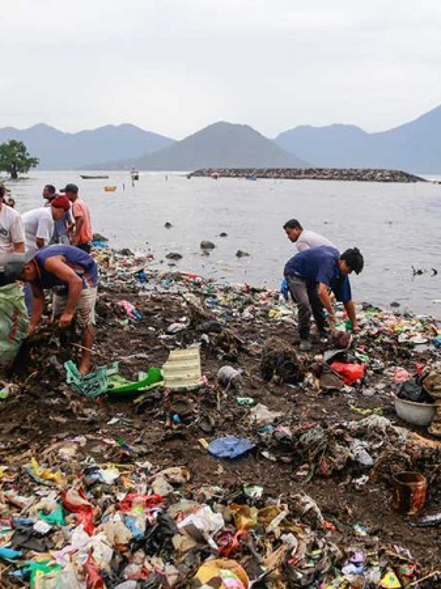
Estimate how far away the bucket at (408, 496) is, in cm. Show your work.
Endpoints: (409, 471), (409, 515)
True size ≈ 32.6 cm
Size in pixels = 515 - 471 = 44 px
Focal length ≈ 530 px
Depth = focal length * true size / size in pixels = 530 * 32.6 / 44 = 392.7 cm
